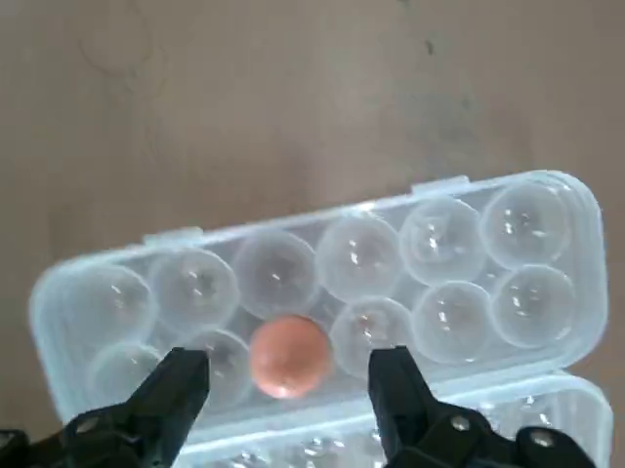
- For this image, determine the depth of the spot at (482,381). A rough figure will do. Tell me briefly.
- I'd estimate 22 centimeters.
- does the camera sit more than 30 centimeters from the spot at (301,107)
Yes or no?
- No.
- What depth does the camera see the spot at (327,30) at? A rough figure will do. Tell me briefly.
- Looks like 22 centimeters.
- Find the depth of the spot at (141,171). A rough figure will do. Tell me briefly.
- It's 23 centimeters away.
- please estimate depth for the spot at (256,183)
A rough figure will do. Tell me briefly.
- Somewhere near 23 centimeters.
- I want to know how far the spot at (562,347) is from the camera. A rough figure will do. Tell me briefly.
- Depth: 22 centimeters.
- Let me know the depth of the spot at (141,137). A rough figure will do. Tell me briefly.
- The camera is 23 centimeters from the spot at (141,137).
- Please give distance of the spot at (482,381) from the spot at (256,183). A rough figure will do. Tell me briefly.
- Roughly 18 centimeters.
